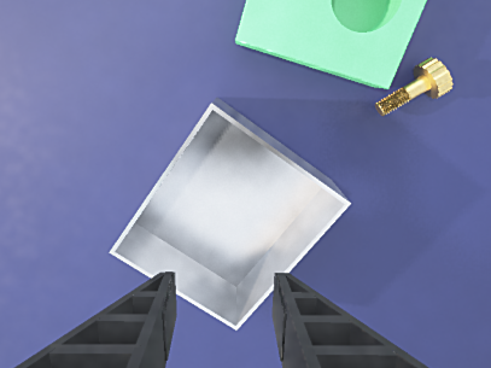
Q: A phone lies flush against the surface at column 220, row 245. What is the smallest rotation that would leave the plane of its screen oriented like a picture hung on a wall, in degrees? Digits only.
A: 90
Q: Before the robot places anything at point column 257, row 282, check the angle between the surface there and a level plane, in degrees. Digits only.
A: 90
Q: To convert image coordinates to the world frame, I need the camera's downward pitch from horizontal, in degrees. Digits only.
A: 71
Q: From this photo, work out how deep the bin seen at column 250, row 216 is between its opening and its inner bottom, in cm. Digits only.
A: 3
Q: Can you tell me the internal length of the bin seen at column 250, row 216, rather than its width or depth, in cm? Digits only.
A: 9
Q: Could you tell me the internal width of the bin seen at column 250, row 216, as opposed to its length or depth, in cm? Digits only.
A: 8
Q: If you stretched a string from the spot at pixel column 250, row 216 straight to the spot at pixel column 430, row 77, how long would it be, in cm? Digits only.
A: 12
